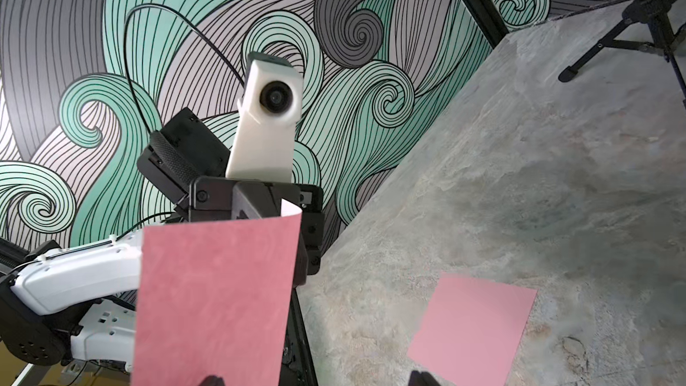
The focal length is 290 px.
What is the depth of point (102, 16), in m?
0.531
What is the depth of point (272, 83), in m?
0.191
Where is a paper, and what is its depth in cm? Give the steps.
Location: (466, 340)
Endpoints: (451, 382), (487, 280)
Span in pixels = sqrt((487 - 451)^2 + (382 - 280)^2) = 108 px
Physical span: about 11.7 cm
Distance = focal length * physical span / span in pixels = 290 * 11.7 / 108 = 31.4 cm
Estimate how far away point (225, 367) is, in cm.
11.2
